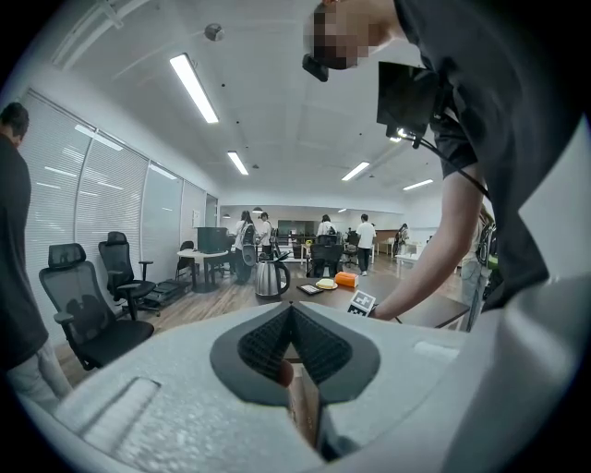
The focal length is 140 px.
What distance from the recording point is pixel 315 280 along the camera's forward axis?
1116mm

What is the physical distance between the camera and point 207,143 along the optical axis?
3.10 meters

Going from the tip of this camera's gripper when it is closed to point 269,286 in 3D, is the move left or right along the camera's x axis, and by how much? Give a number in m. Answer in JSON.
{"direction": "left", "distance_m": 0.148}

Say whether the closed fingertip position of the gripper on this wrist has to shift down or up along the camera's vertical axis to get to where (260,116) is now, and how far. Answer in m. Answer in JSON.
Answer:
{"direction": "up", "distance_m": 2.756}

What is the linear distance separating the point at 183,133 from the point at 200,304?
3595 millimetres

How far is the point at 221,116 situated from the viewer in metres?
2.36

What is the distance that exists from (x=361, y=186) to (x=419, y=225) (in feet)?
9.68

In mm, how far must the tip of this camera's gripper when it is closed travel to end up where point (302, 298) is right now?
746

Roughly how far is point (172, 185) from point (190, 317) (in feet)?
8.48

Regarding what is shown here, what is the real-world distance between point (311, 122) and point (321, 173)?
7.863 ft

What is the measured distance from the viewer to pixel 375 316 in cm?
32.7

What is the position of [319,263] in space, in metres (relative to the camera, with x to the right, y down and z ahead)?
(0.431, 0.468, 2.189)

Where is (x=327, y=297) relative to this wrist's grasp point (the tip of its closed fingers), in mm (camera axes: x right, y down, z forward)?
(201, 328, 688)

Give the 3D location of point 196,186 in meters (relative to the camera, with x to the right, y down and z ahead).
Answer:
(-2.605, -1.308, 3.210)

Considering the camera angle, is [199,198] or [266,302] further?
[199,198]

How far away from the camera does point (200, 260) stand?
3.54m

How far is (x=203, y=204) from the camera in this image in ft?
12.00

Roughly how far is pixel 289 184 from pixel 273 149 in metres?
1.48

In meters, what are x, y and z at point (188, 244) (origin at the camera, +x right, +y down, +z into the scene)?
(-2.297, 0.215, 2.660)

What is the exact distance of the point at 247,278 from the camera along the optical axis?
324.1 centimetres

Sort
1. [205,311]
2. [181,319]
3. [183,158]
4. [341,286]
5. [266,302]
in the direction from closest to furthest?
[266,302] → [341,286] → [181,319] → [205,311] → [183,158]

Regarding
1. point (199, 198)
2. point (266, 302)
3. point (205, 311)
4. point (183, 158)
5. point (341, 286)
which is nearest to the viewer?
point (266, 302)

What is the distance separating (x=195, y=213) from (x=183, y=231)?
0.69 meters

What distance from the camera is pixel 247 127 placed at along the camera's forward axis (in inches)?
113.93

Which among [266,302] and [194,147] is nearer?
[266,302]

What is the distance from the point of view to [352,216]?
5.70 m

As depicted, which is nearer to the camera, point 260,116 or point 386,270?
point 260,116
